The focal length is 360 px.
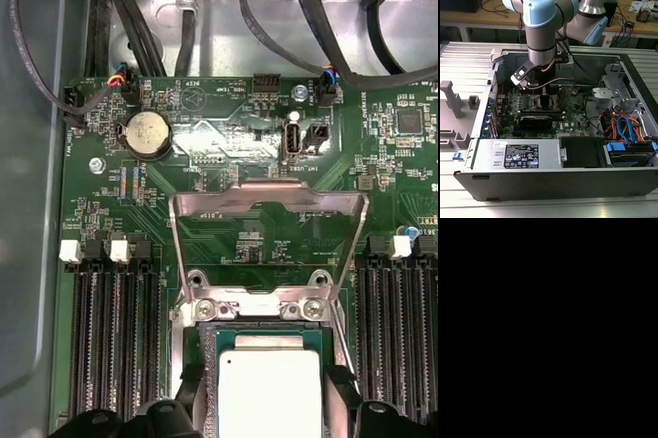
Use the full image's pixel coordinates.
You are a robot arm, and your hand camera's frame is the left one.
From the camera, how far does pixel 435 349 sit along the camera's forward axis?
0.483ft

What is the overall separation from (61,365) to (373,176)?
16.3 centimetres

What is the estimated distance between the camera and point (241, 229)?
6.45 inches

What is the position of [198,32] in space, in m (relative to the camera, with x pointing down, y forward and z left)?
(-0.100, 0.194, 0.011)

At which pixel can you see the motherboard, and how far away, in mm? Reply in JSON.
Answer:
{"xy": [384, 155], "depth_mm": 165}

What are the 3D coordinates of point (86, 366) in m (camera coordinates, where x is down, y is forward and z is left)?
(0.064, 0.157, 0.057)

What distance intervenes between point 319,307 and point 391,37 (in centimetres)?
14.7

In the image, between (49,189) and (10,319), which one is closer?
(10,319)

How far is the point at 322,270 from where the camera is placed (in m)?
0.158

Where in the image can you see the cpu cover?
(311, 195)

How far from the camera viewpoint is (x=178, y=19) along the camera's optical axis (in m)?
0.198

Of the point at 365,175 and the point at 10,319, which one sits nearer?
the point at 10,319

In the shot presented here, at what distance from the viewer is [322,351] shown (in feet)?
0.494

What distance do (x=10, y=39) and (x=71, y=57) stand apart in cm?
4.5

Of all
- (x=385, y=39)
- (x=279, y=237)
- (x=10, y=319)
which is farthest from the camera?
(x=385, y=39)

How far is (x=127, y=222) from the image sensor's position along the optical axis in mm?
167

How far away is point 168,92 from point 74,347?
123 millimetres

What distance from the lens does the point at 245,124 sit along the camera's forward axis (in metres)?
0.170

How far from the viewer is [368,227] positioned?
16.1 cm
